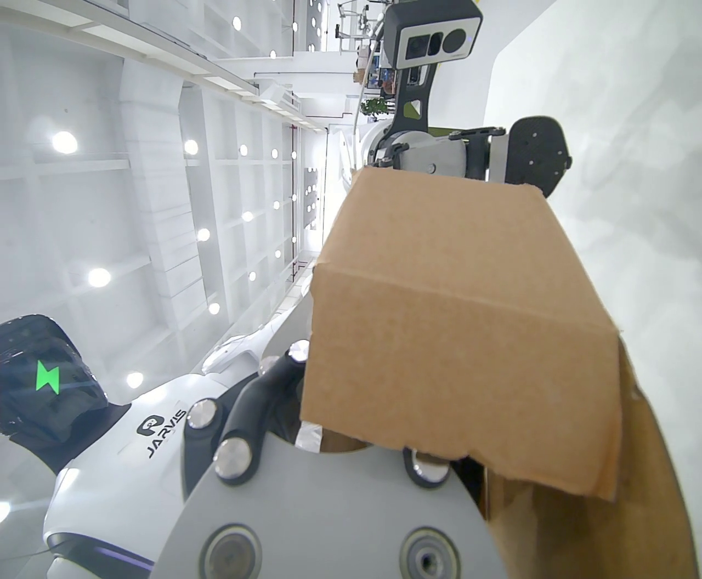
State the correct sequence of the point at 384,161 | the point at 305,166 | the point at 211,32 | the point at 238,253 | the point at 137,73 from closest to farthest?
1. the point at 384,161
2. the point at 137,73
3. the point at 211,32
4. the point at 238,253
5. the point at 305,166

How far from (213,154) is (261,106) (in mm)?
1635

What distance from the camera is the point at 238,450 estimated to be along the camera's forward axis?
0.178ft

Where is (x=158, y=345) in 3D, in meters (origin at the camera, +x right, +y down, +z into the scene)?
(-3.046, 1.174, 4.024)

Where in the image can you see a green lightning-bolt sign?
(47, 376)

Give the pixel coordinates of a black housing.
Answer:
[32, 345]

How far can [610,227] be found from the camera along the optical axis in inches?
9.13

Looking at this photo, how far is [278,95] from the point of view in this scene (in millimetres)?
4696

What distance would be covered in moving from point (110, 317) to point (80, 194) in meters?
1.734

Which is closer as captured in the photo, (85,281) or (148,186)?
(85,281)

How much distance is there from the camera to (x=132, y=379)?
3657mm

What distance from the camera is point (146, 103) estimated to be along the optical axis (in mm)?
3482

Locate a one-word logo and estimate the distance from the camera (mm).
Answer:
(159, 426), 336 mm

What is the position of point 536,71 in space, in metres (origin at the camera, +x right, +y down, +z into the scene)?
(0.276, -0.295, 0.355)

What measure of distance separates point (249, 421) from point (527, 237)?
0.094 meters

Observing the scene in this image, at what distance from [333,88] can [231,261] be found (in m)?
3.726

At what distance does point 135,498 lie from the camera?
0.271m

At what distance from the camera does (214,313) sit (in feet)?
16.658

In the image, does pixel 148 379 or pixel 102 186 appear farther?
pixel 148 379

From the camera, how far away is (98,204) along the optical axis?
332.5 cm

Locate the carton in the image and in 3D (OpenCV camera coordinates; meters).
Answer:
(455, 339), at (0.025, 0.015, 0.059)
